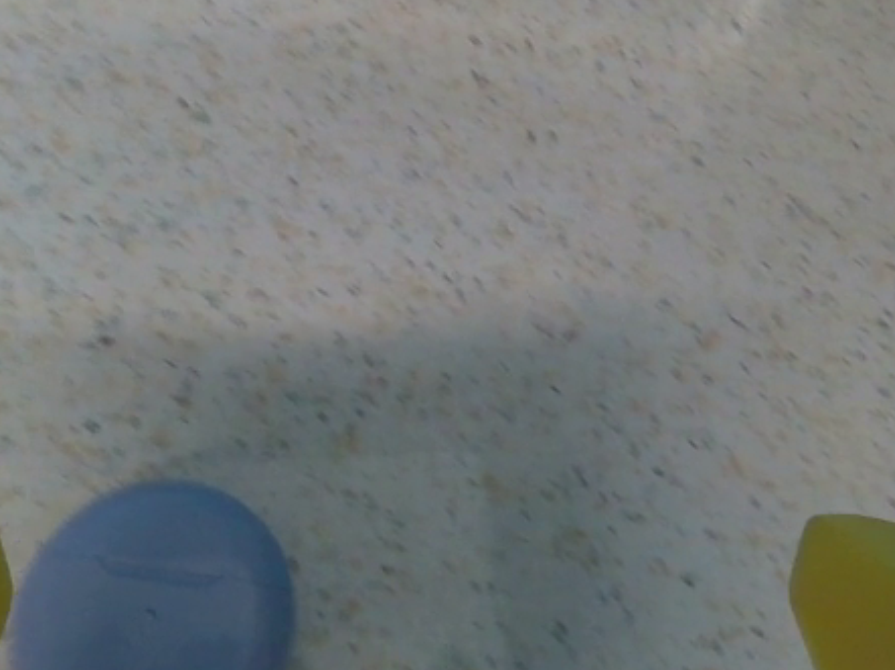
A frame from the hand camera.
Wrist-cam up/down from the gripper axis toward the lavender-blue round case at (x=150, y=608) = Down.
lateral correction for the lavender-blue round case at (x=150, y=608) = Left 4.2 cm.
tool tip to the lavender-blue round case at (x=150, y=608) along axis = 2.6 cm.
